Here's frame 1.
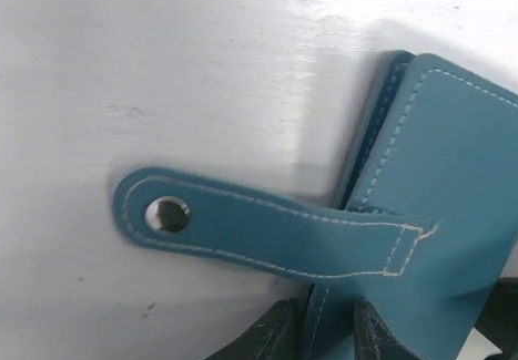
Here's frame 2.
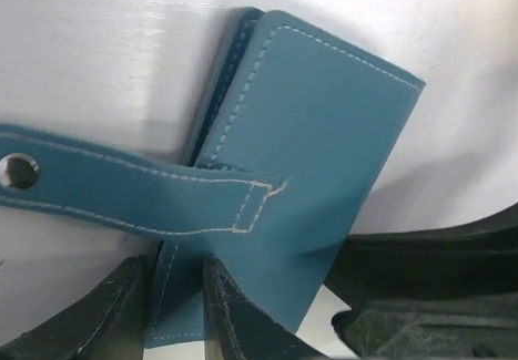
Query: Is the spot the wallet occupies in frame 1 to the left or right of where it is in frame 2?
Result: Right.
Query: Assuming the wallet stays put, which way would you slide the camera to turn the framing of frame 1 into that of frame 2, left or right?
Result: Right.
